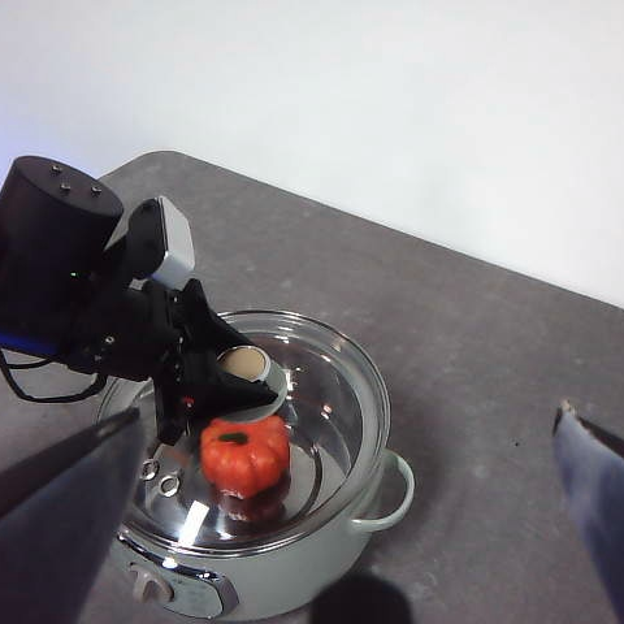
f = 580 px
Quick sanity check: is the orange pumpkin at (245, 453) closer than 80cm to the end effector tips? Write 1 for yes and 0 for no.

1

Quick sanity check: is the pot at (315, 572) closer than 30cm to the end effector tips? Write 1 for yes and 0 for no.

0

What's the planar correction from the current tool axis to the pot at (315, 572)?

2.7cm left / 28.6cm down

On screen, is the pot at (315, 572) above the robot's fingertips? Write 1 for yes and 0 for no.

0

